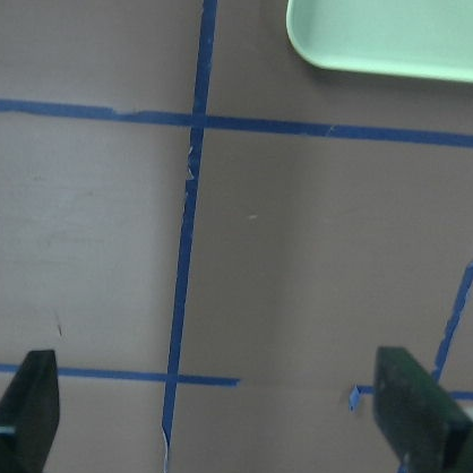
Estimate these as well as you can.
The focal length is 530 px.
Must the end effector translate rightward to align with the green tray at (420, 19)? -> yep
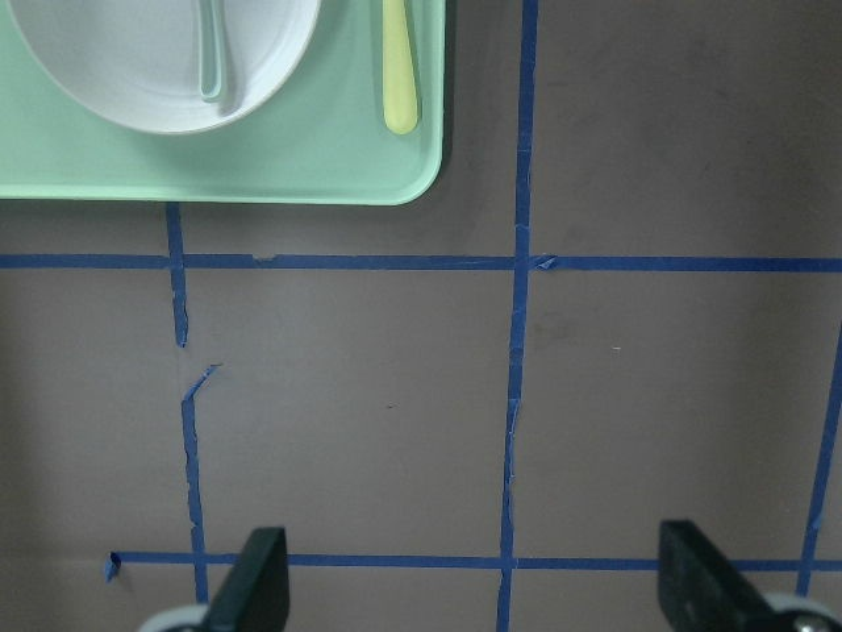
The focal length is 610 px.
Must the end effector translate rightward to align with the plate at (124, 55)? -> nope
